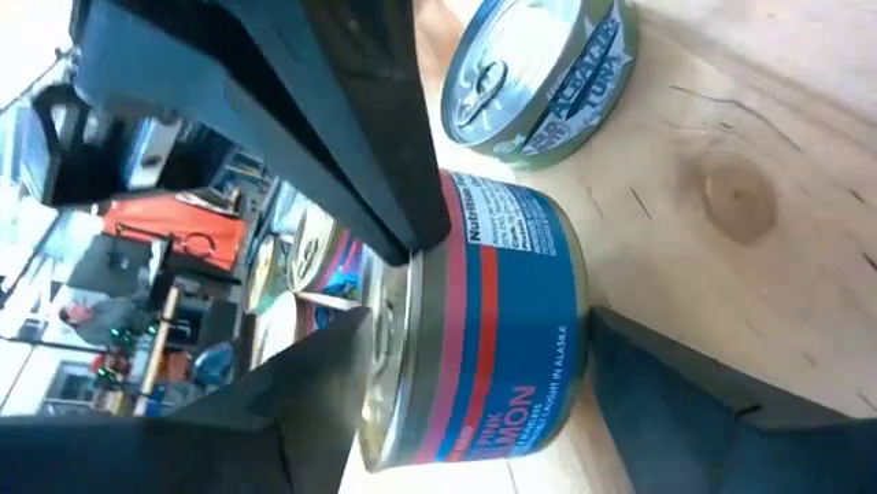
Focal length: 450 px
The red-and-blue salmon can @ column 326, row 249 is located 7.2in from the end effector's fingertips.
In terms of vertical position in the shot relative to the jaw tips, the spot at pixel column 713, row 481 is further down.
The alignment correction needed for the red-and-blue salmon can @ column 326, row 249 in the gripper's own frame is 3.2in left and 1.4in down.
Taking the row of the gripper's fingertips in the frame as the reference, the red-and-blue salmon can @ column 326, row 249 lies above it.
